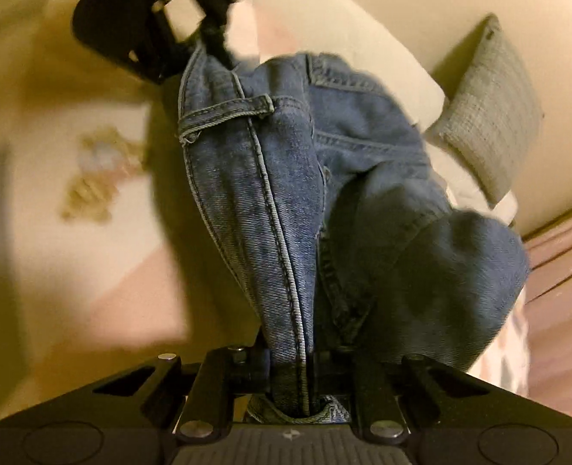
Report the depth value at the spot at 209,393. (in centimeters) No need to be exact. Tell me briefly.
I'd estimate 7 cm.
Report the depth value at the bed located at 30,212. (in centimeters) No need to be exact. Tell me briefly.
I'd estimate 14 cm.
Report the depth value at the spot at 77,144. (in centimeters) No need to be exact. Tell me briefly.
I'd estimate 17 cm.
Report the depth value at the spot at 442,135. (in centimeters) No need to be exact. Tell me briefly.
I'd estimate 60 cm.
Report the depth value at the spot at 79,306. (in centimeters) No need to be exact. Tell me briefly.
I'd estimate 14 cm.
Report the depth value at the spot at 272,326. (in centimeters) No need to be exact. Tell me briefly.
I'd estimate 11 cm.
In terms of depth, which comes first from the camera: the spot at 90,102 or the spot at 260,218? Tell me briefly.
The nearer one is the spot at 260,218.
What is the Euclidean distance between the bed located at 30,212 and the spot at 209,393 (centimeters)? No need to be exact. Tell me briefly.
I get 15 cm.
